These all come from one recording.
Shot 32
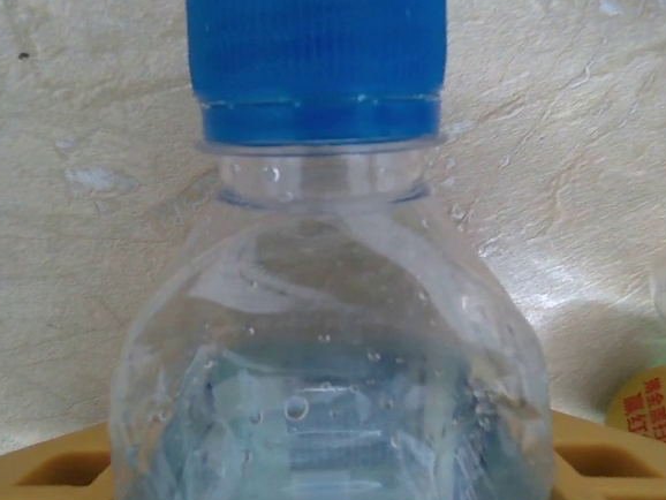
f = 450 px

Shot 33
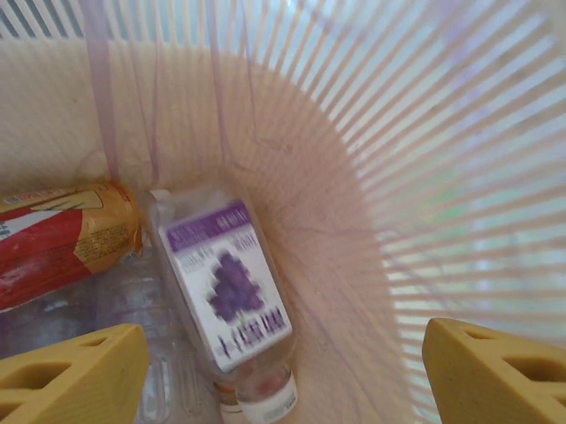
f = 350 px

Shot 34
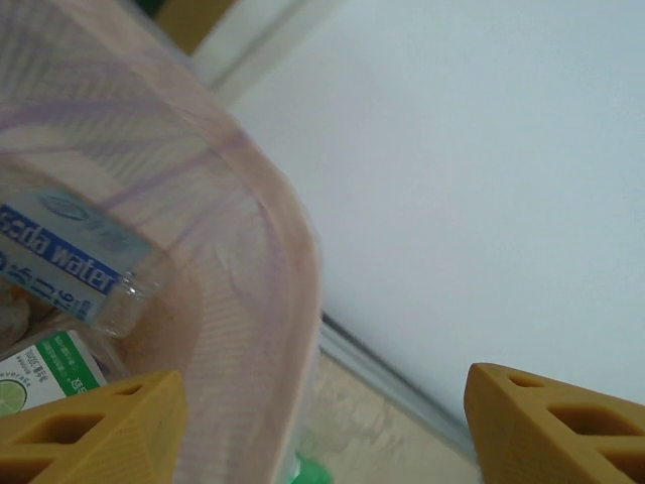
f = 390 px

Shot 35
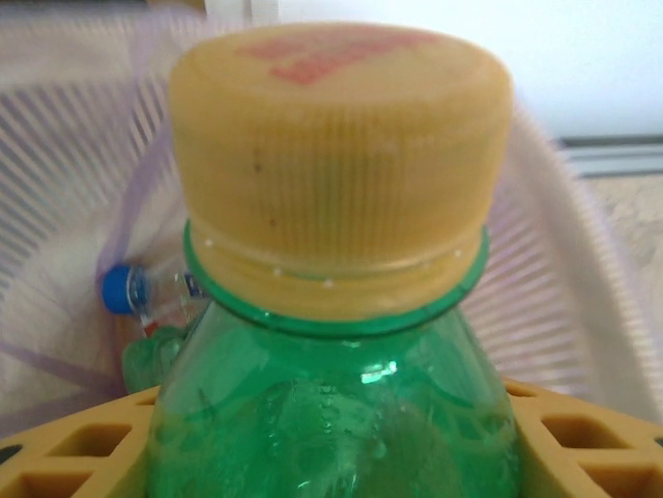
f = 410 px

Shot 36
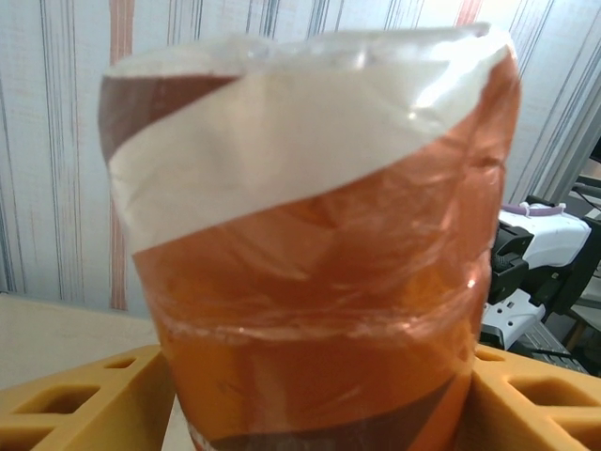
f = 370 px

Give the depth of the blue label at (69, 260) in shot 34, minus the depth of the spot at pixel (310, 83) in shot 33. 89 mm.
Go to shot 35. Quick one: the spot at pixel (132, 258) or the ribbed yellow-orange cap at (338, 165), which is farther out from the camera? The spot at pixel (132, 258).
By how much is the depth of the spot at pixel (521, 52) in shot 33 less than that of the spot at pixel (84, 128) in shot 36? 549 mm.
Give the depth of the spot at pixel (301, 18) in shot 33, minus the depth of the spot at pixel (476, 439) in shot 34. 31 mm.
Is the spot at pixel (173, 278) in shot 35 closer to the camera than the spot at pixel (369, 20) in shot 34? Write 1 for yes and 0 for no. 1
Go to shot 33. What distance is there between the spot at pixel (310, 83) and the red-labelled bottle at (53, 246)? About 161 mm.
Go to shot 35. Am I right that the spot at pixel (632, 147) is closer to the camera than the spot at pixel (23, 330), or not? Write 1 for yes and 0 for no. 0
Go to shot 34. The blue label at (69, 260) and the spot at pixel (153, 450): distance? About 191 mm.
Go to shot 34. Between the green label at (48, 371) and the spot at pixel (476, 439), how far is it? About 256 mm.
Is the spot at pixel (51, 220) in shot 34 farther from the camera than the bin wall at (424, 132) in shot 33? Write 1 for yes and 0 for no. 1
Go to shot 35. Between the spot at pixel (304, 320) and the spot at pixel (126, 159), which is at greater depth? The spot at pixel (126, 159).
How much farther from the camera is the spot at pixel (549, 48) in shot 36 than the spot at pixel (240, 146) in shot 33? 400 mm.
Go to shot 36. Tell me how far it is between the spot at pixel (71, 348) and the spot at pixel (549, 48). About 946 mm.
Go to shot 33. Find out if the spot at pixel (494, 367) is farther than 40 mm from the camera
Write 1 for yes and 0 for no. 1
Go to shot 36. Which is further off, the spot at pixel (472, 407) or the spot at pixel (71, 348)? The spot at pixel (71, 348).
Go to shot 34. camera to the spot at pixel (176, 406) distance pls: About 90 mm.
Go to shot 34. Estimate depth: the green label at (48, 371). About 240 mm.
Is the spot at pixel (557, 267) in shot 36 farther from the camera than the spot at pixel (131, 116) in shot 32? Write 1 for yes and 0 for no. 1
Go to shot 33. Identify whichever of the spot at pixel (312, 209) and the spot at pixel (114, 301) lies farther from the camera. The spot at pixel (114, 301).
